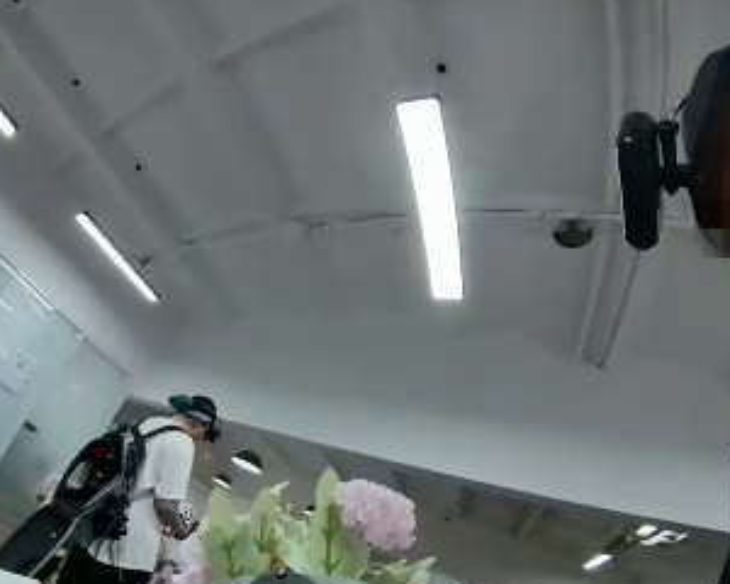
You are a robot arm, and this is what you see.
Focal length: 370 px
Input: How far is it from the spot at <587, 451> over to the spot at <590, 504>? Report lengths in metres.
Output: Approx. 0.435 m.
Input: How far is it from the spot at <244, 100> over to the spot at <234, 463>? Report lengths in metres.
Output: Approx. 5.131 m.
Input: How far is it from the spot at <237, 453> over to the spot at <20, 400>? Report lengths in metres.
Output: Approx. 3.268 m.
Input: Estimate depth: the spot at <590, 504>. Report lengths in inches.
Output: Approx. 94.2 in.
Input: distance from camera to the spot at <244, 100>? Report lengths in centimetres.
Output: Approx. 285.8 cm.
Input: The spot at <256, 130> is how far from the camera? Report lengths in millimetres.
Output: Approx. 3025 mm.
